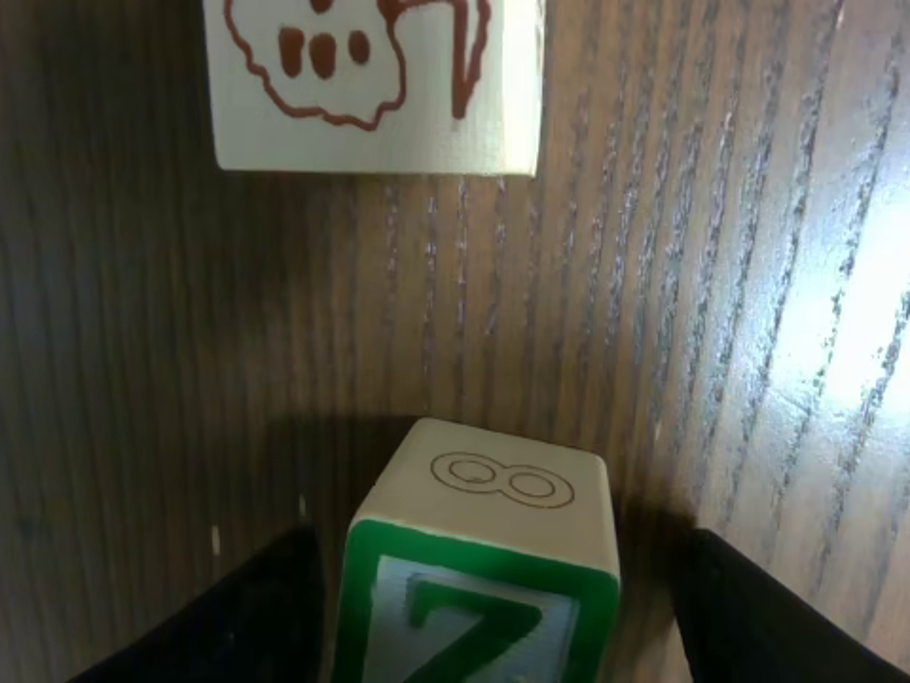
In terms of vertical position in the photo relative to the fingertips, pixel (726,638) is further down.
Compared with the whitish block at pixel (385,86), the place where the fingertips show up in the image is lower.
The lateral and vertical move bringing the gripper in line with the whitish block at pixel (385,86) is 0.9cm to the left and 6.9cm up.
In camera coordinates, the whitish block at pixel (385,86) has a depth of 5.6cm.
